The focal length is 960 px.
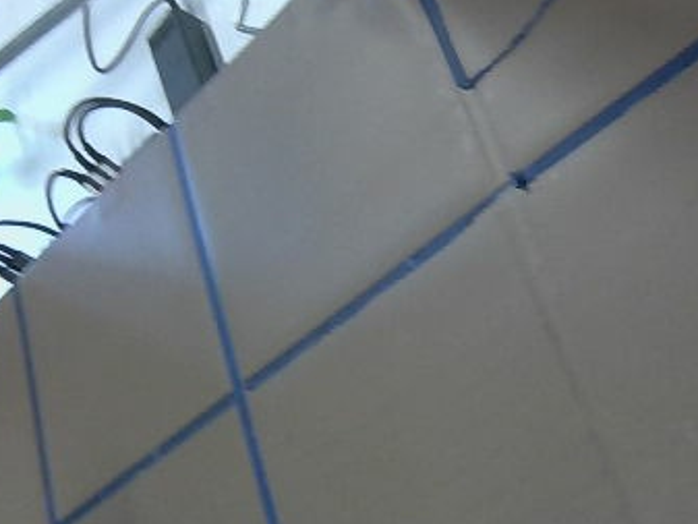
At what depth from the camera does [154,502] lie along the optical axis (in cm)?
70.0

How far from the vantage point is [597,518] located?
45.9 centimetres

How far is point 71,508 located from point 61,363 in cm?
12.1

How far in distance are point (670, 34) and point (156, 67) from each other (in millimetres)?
532

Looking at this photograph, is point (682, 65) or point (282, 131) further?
point (282, 131)

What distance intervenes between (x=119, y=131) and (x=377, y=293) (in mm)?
411

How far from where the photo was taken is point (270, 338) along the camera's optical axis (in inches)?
25.52

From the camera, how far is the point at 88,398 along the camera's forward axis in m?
0.784

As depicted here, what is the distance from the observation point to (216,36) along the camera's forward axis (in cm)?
87.6

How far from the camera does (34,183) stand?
1042 mm

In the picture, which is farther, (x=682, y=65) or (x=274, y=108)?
(x=274, y=108)

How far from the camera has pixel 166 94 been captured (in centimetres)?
87.4

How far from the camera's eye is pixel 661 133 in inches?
18.80

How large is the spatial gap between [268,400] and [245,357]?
0.040 m

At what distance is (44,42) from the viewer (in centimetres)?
108.8

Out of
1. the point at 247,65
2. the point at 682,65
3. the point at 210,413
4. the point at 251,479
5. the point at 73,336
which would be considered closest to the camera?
the point at 682,65

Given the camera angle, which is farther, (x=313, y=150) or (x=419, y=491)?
(x=313, y=150)

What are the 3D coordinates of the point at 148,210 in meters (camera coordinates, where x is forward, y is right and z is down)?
(0.773, -0.156, -0.040)

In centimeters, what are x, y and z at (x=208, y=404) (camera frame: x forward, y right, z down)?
(67.9, -9.8, 10.0)

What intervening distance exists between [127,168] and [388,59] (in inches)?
10.96

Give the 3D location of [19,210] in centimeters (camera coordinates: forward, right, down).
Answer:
(105.1, -34.3, -5.3)

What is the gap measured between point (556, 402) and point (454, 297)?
0.092 metres

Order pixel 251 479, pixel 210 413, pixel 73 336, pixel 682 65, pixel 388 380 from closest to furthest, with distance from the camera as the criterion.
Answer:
1. pixel 682 65
2. pixel 388 380
3. pixel 251 479
4. pixel 210 413
5. pixel 73 336
